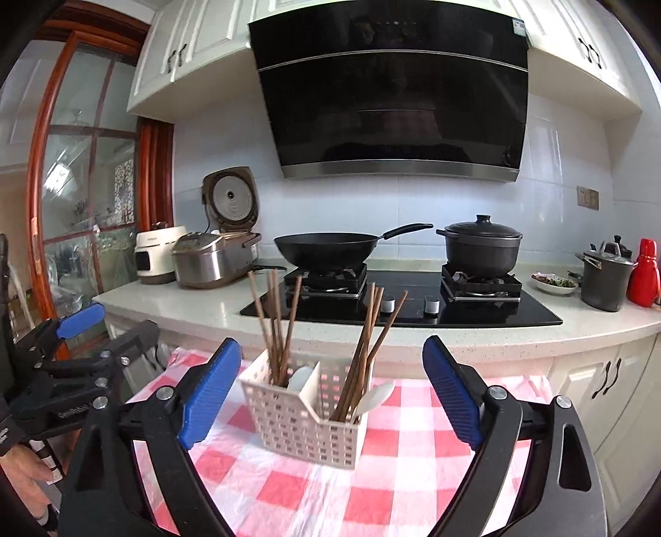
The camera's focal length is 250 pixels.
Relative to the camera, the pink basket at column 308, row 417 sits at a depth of 25.6 cm.
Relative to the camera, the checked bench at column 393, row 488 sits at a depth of 23.6 cm.
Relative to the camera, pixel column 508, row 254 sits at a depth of 54.4 cm.
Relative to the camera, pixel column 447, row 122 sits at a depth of 66.0 cm.
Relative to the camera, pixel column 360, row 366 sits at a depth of 29.7 cm.
